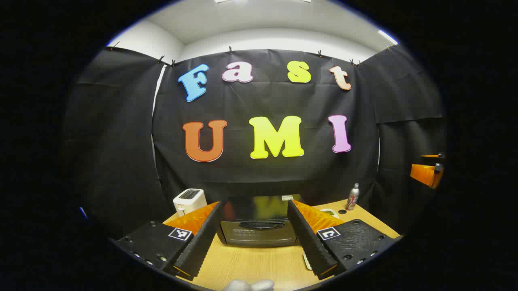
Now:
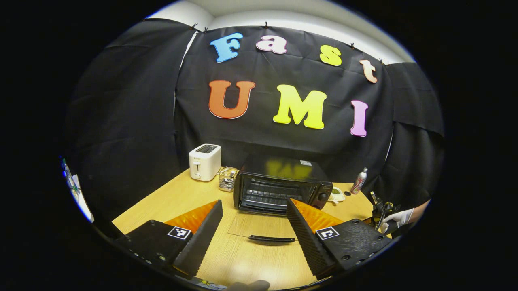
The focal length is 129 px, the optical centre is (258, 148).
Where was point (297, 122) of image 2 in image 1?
[275, 154]
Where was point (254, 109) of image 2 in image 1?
[230, 148]
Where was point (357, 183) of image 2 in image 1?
[351, 200]
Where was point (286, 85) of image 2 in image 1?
[258, 117]
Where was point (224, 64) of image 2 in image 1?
[194, 103]
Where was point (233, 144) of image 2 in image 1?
[216, 186]
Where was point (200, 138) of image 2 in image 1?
[183, 183]
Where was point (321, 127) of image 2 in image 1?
[301, 153]
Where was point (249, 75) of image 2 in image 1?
[219, 112]
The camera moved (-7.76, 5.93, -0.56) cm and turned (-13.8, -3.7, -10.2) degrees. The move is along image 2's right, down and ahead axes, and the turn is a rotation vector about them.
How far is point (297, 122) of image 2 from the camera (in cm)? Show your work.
Same point in image 1: (275, 154)
Lens distortion: too large to triangulate
Estimated depth ≈ 74.7 cm
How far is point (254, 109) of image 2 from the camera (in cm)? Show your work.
Same point in image 1: (230, 148)
Lens distortion: too large to triangulate
Estimated depth ≈ 74.3 cm
